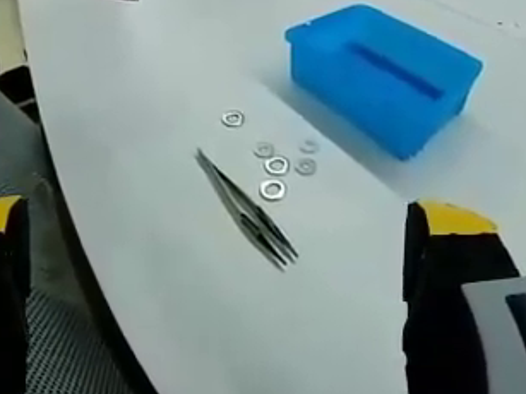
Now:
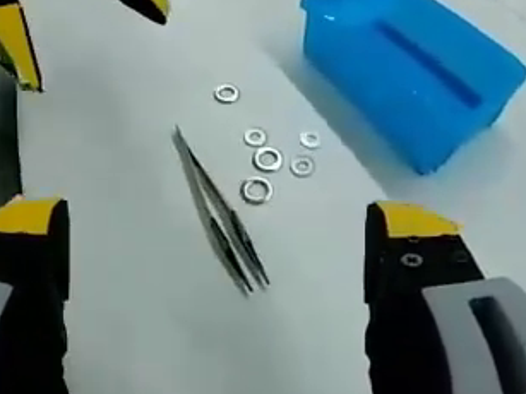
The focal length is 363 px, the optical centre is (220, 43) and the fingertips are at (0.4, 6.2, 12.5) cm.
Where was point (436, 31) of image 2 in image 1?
[400, 45]
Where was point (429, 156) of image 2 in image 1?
[407, 145]
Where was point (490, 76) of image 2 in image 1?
[449, 73]
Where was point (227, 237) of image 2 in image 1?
[257, 227]
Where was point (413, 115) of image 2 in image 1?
[389, 113]
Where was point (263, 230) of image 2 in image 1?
[283, 219]
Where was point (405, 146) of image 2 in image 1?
[386, 140]
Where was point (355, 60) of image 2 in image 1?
[336, 78]
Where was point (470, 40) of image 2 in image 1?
[429, 47]
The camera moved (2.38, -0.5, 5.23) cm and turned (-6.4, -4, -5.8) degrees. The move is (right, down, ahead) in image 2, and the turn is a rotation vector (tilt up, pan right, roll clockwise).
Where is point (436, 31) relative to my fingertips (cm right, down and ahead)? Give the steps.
Match in image 1: (400, 45)
Lens distortion: too large to triangulate
Depth: about 28.6 cm
Right of the camera: about 19.4 cm
Down from the camera: about -1.1 cm
From the fingertips = (right, down, depth) - fingertips = (19.4, -1.1, 28.6) - (0.4, 6.2, 12.5) = (19.0, -7.3, 16.1) cm
Between the fingers? no
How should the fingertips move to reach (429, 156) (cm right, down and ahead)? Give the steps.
Match in image 1: (407, 145)
Lens distortion: large, but it has little effect on this depth
With the camera's turn undone = (407, 145) rotated by (6.4, 4, 5.8) degrees = (425, 125)
Disparity in y = 125 - 156 = -31 px
Pixels from centre = 125 - 43 = 82 px
Depth = (focal length * move down - pixels from centre * move ahead) / disparity = (363 * (-0.5) - 82 * 5.23) / (-31) = (-181.5 - 428.86) / (-31) = -610.36 / (-31) = 19.7 cm
Right of the camera: about 13.4 cm
Down from the camera: about 7.3 cm
From the fingertips = (right, down, depth) - fingertips = (13.4, 7.3, 19.7) - (0.4, 6.2, 12.5) = (13.0, 1.1, 7.2) cm
Between the fingers? no
